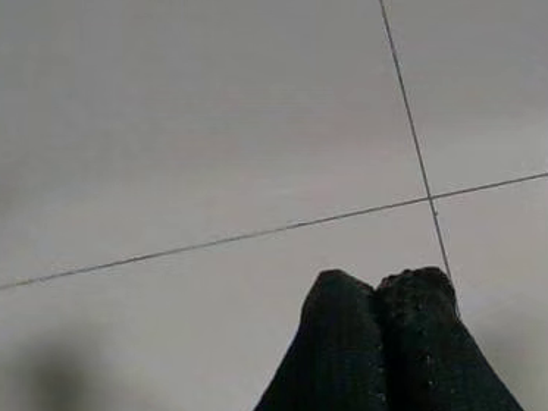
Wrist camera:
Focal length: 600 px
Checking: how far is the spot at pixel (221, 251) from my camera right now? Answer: 69.3 cm
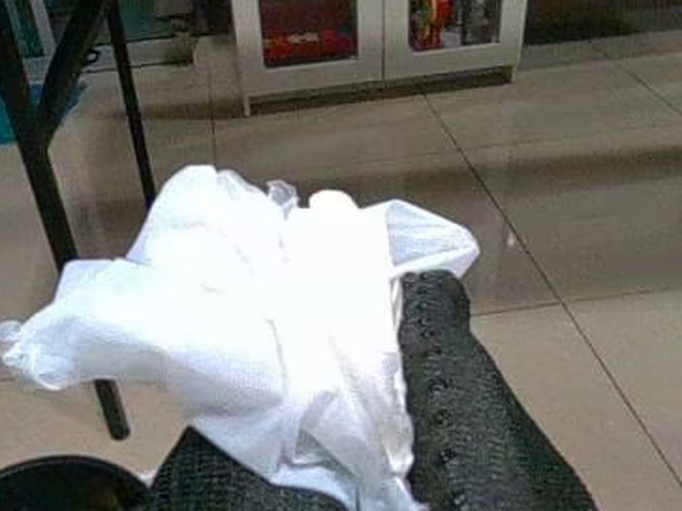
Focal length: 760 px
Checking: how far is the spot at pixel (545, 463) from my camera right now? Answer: 6.6 cm
